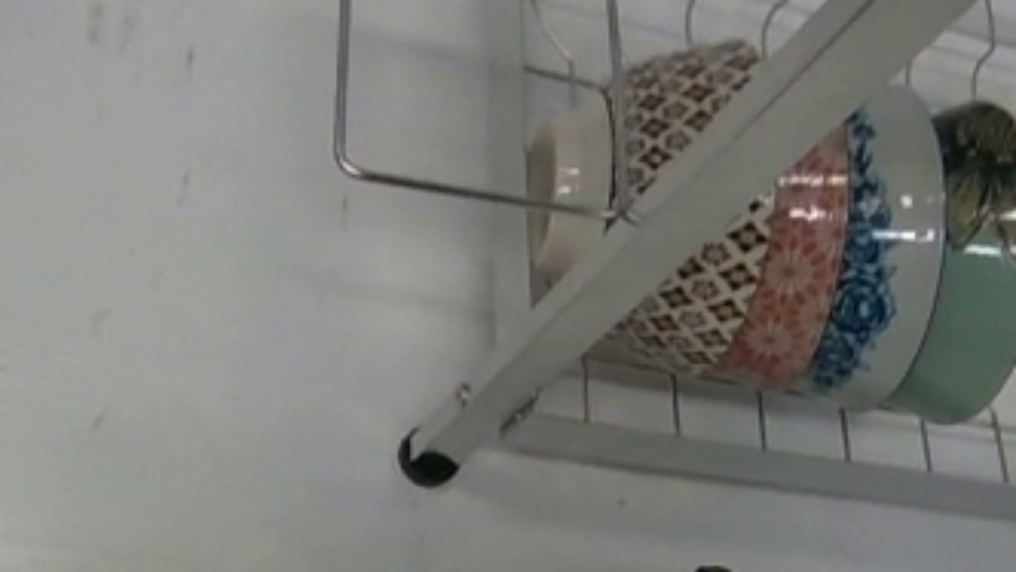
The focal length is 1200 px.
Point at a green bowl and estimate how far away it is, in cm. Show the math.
Location: (989, 267)
Edges: (950, 421), (1003, 110)
Size in pixels = √((1003 - 950)² + (421 - 110)²) = 315 px
Actual size ≈ 10.7 cm
Depth = focal length × actual size / size in pixels = 1200 × 10.7 / 315 = 40.8 cm
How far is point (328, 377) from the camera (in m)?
0.46
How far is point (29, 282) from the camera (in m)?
0.43
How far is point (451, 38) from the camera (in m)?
0.53
